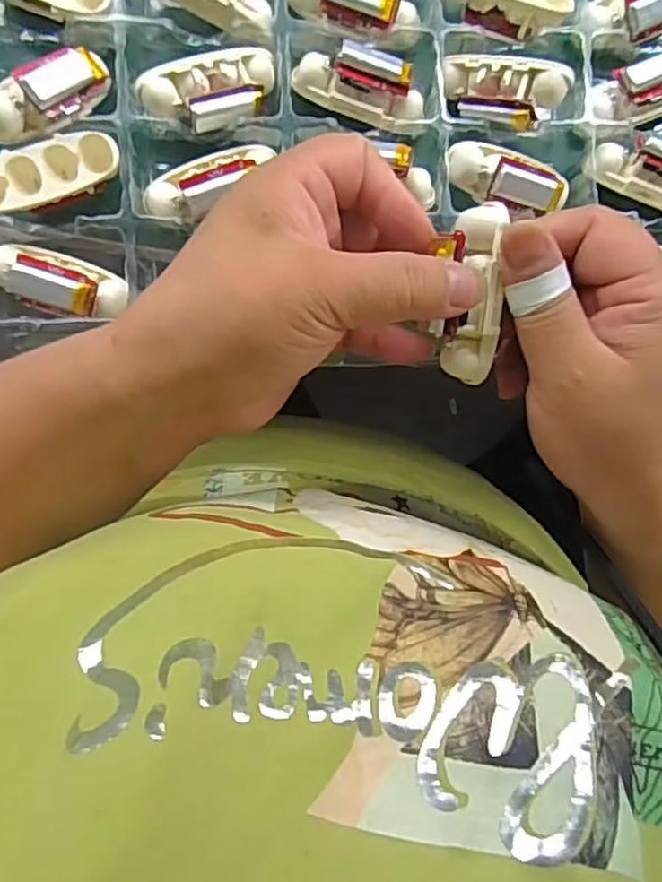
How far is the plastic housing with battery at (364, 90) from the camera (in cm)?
31.0
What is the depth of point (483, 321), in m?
0.239
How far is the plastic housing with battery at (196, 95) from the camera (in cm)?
30.1
